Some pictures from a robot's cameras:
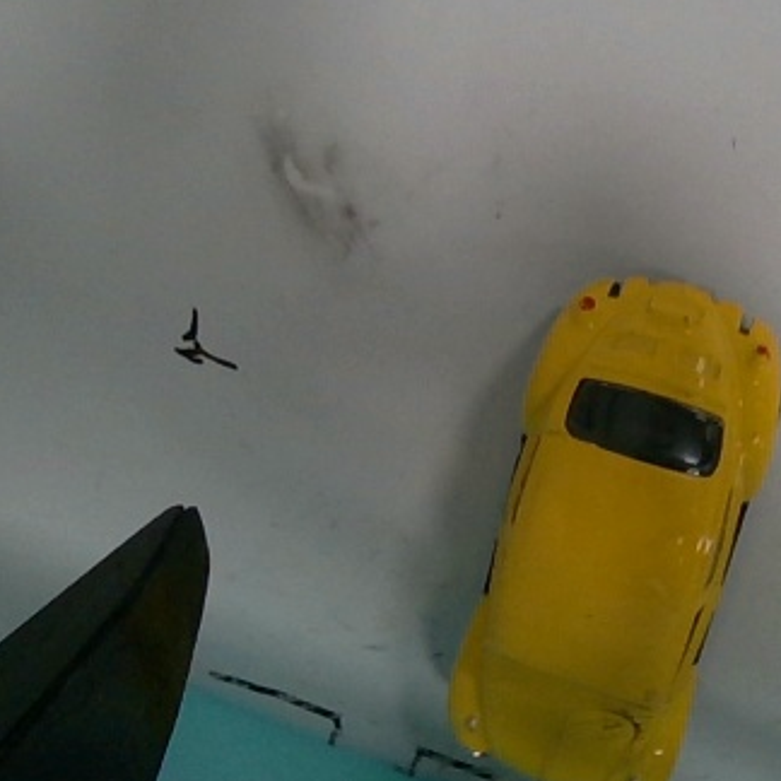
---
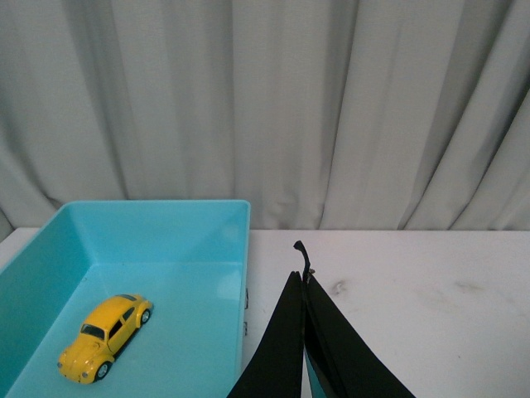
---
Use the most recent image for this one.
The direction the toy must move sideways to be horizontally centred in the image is right.
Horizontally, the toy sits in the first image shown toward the right.
